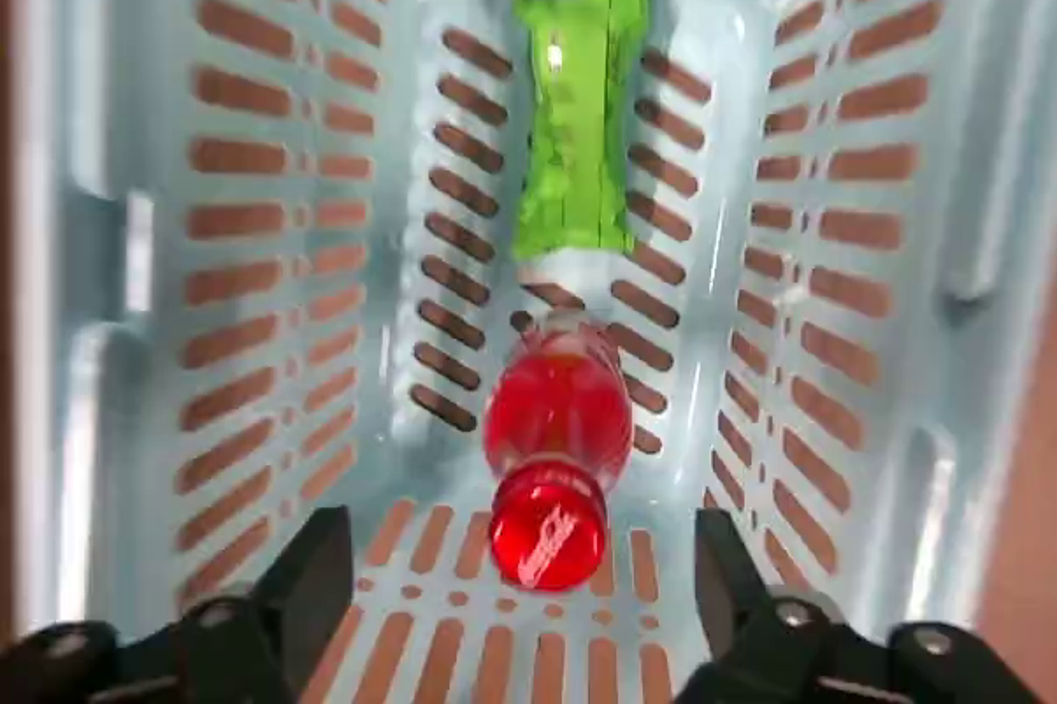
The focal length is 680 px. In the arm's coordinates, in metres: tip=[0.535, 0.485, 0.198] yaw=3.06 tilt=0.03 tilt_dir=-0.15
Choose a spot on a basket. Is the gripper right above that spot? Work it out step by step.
Basket: pixel (274, 106)
Going straight down, the gripper lands at: (527, 523)
Gap right in the image ≈ -0.088 m
Gap up in the image ≈ 0.107 m
Image right, in the arm's axes = (cos(yaw), sin(yaw)) = (cos(3.06), sin(3.06)) = (-0.997, 0.082)
Image up, in the arm's axes = (-sin(yaw), cos(yaw)) = (-0.082, -0.997)
Move = gap right · image right + gap up · image up = -0.088 · (-0.997, 0.082) + 0.107 · (-0.082, -0.997) = (0.079, -0.114) m
Goal = tip + move = (0.535, 0.485) + (0.079, -0.114) = (0.614, 0.371) m
Length of the move = √(0.079² + (-0.114)²) = 0.139 m
Lined up (within 0.02 m)? 0.139 ≥ 0.02, so no
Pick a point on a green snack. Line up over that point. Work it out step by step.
Green snack: pixel (587, 35)
Going straight down, the gripper lands at: (527, 523)
Gap right in the image ≈ 0.015 m
Gap up in the image ≈ 0.142 m
Image right, in the arm's axes = (cos(yaw), sin(yaw)) = (cos(3.06), sin(3.06)) = (-0.997, 0.082)
Image up, in the arm's axes = (-sin(yaw), cos(yaw)) = (-0.082, -0.997)
Move = gap right · image right + gap up · image up = 0.015 · (-0.997, 0.082) + 0.142 · (-0.082, -0.997) = (-0.027, -0.140) m
Goal = tip + move = (0.535, 0.485) + (-0.027, -0.140) = (0.508, 0.345) m
Length of the move = √((-0.027)² + (-0.140)²) = 0.143 m
Lined up before the move (within 0.02 m)? 0.143 ≥ 0.02, so no
